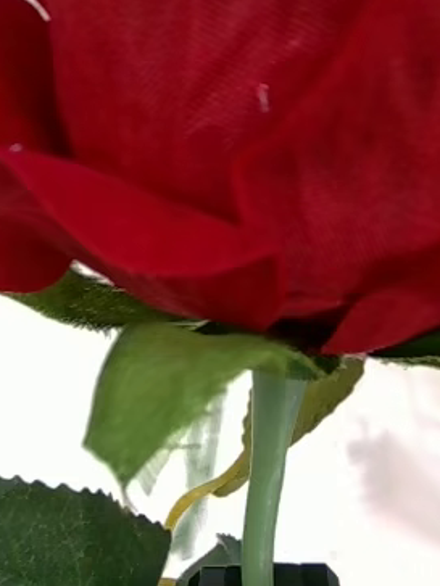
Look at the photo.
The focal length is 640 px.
> If you measured from the camera, would pixel x=13, y=398 or pixel x=356, y=478 be closer?
Pixel x=13, y=398.
> How far is pixel x=394, y=464 from me, looking through this camera (centimeters)?
40.8 cm.
> Range to pixel x=413, y=420 (centimeters)?
37.7 cm.
